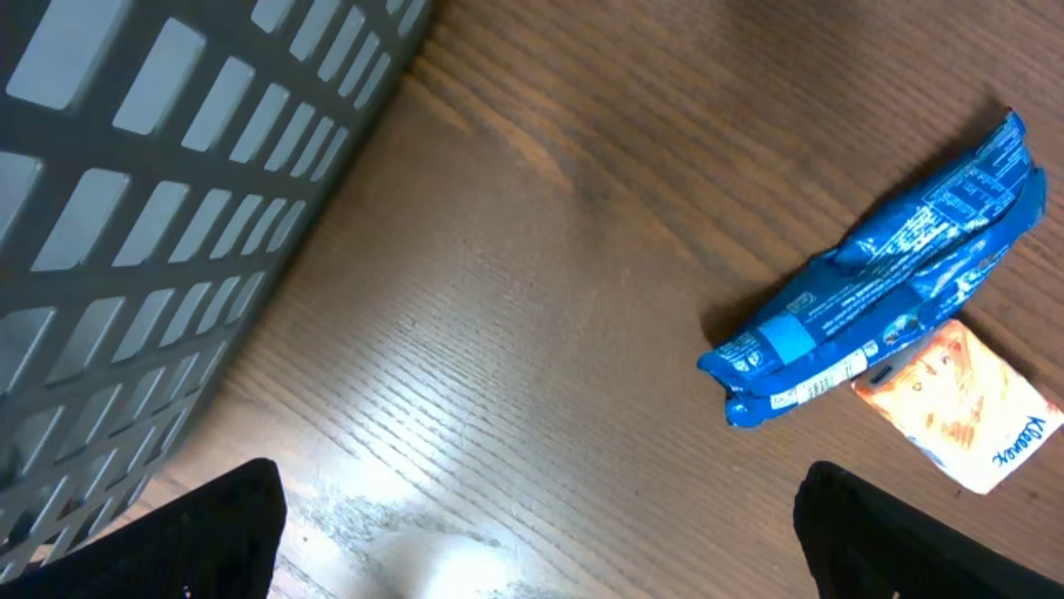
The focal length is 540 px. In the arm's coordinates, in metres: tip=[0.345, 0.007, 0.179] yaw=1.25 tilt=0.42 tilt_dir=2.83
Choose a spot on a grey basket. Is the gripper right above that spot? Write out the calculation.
Grey basket: pixel (190, 107)
Spot straight below the gripper: (534, 350)
Offset right in the image ≈ -0.085 m
Offset up in the image ≈ 0.079 m
Image right, in the arm's axes = (cos(yaw), sin(yaw)) = (cos(1.25), sin(1.25)) = (0.315, 0.949)
Image up, in the arm's axes = (-sin(yaw), cos(yaw)) = (-0.949, 0.315)
Move = offset right × image right + offset up × image up = -0.085 × (0.315, 0.949) + 0.079 × (-0.949, 0.315) = (-0.102, -0.056) m
Goal = tip + move = (0.345, 0.007) + (-0.102, -0.056) = (0.243, -0.049) m
Length of the move = √((-0.102)² + (-0.056)²) = 0.116 m
Lined up (within 0.02 m)? 0.116 ≥ 0.02, so no
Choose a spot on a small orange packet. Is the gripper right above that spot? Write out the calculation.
Small orange packet: pixel (951, 393)
Spot straight below the gripper: (534, 350)
Offset right in the image ≈ 0.197 m
Offset up in the image ≈ -0.015 m
Image right, in the arm's axes = (cos(yaw), sin(yaw)) = (cos(1.25), sin(1.25)) = (0.315, 0.949)
Image up, in the arm's axes = (-sin(yaw), cos(yaw)) = (-0.949, 0.315)
Move = offset right × image right + offset up × image up = 0.197 × (0.315, 0.949) + (-0.015) × (-0.949, 0.315) = (0.076, 0.182) m
Goal = tip + move = (0.345, 0.007) + (0.076, 0.182) = (0.421, 0.189) m
Length of the move = √(0.076² + 0.182²) = 0.197 m
Lined up (within 0.02 m)? 0.197 ≥ 0.02, so no
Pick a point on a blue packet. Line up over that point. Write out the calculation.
Blue packet: pixel (873, 293)
Spot straight below the gripper: (534, 350)
Offset right in the image ≈ 0.161 m
Offset up in the image ≈ 0.032 m
Image right, in the arm's axes = (cos(yaw), sin(yaw)) = (cos(1.25), sin(1.25)) = (0.315, 0.949)
Image up, in the arm's axes = (-sin(yaw), cos(yaw)) = (-0.949, 0.315)
Move = offset right × image right + offset up × image up = 0.161 × (0.315, 0.949) + 0.032 × (-0.949, 0.315) = (0.020, 0.163) m
Goal = tip + move = (0.345, 0.007) + (0.020, 0.163) = (0.365, 0.170) m
Length of the move = √(0.020² + 0.163²) = 0.164 m
Lined up to begin with (within 0.02 m)? 0.164 ≥ 0.02, so no
